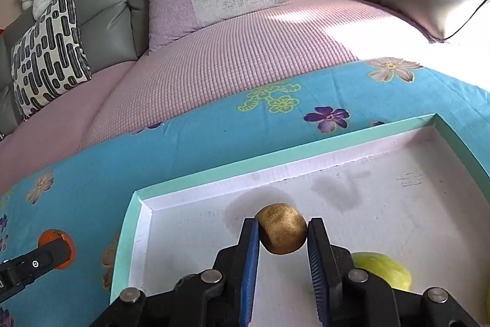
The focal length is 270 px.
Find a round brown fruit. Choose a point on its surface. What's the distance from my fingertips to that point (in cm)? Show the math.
Where the fingertips would meet: at (282, 231), depth ≈ 12.9 cm
Round brown fruit: at (285, 228), depth ≈ 11.5 cm
Ahead = object depth - fingertip depth = 11.5 - 12.9 = -1.4 cm
Right of the fingertips ≈ 0.1 cm
Down from the fingertips ≈ -0.5 cm
Total distance = √(ahead² + right² + down²) = √((-1.4)² + 0.1² + (-0.5)²) = 1.5 cm
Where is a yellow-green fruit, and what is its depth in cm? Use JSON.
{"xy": [381, 265], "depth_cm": 12.8}
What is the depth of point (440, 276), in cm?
14.2
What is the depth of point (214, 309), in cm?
6.9
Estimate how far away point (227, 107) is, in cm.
33.5
